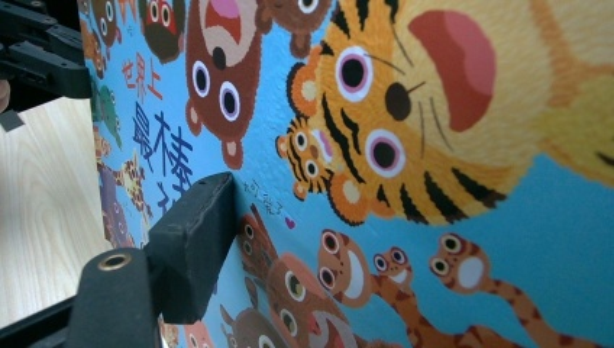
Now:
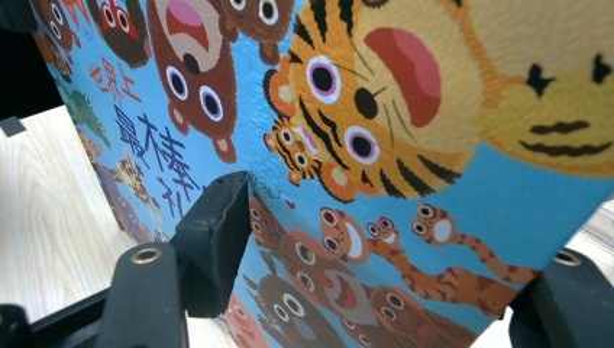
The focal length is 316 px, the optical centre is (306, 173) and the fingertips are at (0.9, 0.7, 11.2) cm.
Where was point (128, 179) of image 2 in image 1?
[128, 182]
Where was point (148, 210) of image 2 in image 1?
[139, 219]
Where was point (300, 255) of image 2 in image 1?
[288, 288]
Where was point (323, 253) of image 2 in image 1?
[316, 287]
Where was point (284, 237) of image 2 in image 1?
[275, 262]
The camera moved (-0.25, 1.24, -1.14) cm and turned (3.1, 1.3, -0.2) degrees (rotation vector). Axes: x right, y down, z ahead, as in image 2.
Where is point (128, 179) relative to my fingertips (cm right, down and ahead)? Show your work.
In image 1: (128, 182)
Lens distortion: small
Corrected for the turn = (128, 182) rotated by (-3.1, -1.3, 0.2) degrees = (118, 199)
Shift in y = 199 - 179 = 20 px
Pixels from centre = 199 - 173 = 26 px
Depth = (focal length * move down - pixels from centre * move ahead) / shift = (316 * 1.24 - 26 * (-1.14)) / 20 = (391.84 - (-29.64)) / 20 = 421.48 / 20 = 21.1 cm
Right of the camera = (x - centre x) * depth / focal length = (128 - 306) * 21.1 / 316 = -11.9 cm
Down from the camera = (y - centre y) * depth / focal length = (179 - 173) * 21.1 / 316 = 0.4 cm
From the fingertips = (right, down, depth) - fingertips = (-11.9, 0.4, 21.1) - (0.9, 0.7, 11.2) = (-12.8, -0.3, 9.9) cm
Between the fingers? no
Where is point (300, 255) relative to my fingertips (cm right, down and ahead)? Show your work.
In image 1: (288, 288)
Lens distortion: small
Corrected for the turn = (288, 288) rotated by (-3.1, -1.3, 0.2) degrees = (280, 308)
Shift in y = 308 - 255 = 53 px
Pixels from centre = 308 - 173 = 135 px
Depth = (focal length * move down - pixels from centre * move ahead) / shift = (316 * 1.24 - 135 * (-1.14)) / 53 = (391.84 - (-153.9)) / 53 = 545.74 / 53 = 10.3 cm
Right of the camera = (x - centre x) * depth / focal length = (300 - 306) * 10.3 / 316 = -0.2 cm
Down from the camera = (y - centre y) * depth / focal length = (255 - 173) * 10.3 / 316 = 2.7 cm
From the fingertips = (right, down, depth) - fingertips = (-0.2, 2.7, 10.3) - (0.9, 0.7, 11.2) = (-1.1, 2.0, -0.9) cm
Between the fingers? maybe
